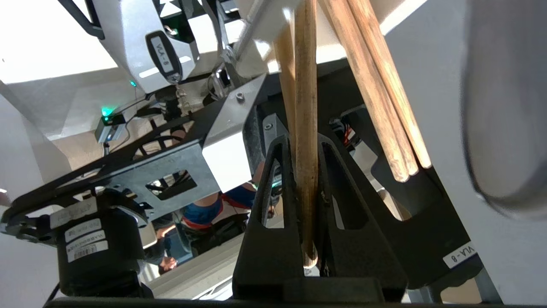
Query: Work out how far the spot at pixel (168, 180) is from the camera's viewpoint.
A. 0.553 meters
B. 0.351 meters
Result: B.
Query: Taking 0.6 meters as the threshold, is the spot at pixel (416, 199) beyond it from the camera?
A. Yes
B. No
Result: B.
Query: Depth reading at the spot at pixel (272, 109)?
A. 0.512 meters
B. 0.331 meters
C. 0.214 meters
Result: B.
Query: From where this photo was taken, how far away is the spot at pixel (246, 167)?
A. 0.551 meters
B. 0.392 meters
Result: B.
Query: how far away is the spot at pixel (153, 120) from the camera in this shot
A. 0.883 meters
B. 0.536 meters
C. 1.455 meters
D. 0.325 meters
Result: C.
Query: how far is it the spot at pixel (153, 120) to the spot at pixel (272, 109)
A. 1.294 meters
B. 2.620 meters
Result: A.
